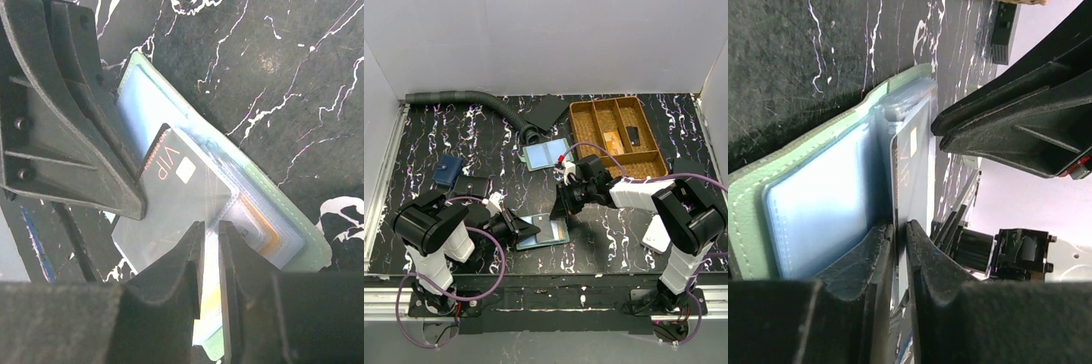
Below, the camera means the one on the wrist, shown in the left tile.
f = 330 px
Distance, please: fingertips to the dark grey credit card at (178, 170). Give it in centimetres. about 3.6 cm
